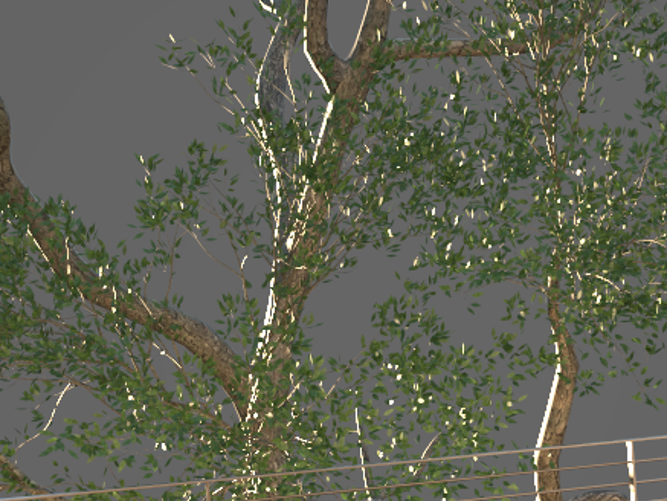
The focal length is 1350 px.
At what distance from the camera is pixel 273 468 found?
13.1 m

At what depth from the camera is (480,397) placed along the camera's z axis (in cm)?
834

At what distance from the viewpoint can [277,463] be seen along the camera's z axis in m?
13.2

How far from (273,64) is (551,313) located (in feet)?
20.9

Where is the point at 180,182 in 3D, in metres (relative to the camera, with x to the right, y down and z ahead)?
(-0.94, -0.42, 8.80)

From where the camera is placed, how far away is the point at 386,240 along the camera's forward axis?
360 inches

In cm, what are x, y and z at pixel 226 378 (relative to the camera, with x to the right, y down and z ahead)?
(-100, 122, 1309)

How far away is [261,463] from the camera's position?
8.02m

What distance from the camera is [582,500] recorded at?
12088 mm

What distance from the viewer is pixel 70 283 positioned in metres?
8.11

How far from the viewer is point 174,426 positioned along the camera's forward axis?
23.2ft

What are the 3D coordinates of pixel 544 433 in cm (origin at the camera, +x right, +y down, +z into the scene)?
(165, 144, 1049)

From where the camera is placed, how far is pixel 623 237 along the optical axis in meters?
8.70
